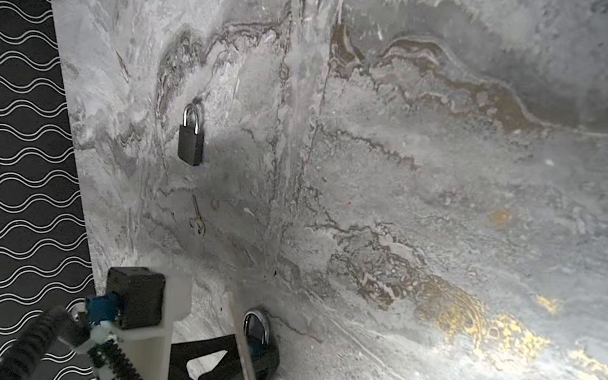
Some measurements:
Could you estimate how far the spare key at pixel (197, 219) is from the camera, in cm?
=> around 36.9 centimetres
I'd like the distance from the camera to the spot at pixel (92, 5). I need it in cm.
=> around 51.0 centimetres
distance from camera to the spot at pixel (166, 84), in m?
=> around 0.384 metres
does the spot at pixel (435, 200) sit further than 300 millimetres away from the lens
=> no
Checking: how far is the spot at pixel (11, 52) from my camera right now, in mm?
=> around 664 millimetres
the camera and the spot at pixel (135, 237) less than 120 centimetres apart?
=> yes
